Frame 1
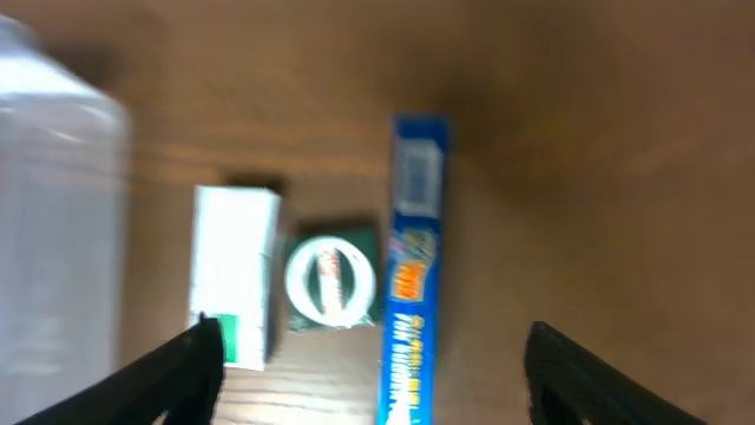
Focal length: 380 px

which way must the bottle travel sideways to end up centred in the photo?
Right

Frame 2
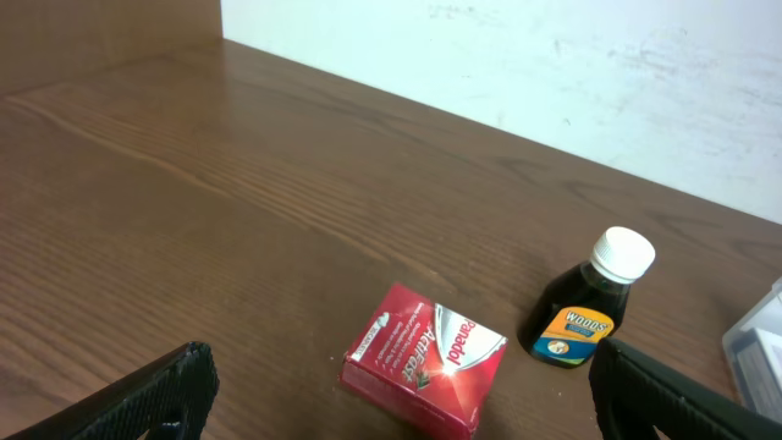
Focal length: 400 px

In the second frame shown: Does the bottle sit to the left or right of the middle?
Right

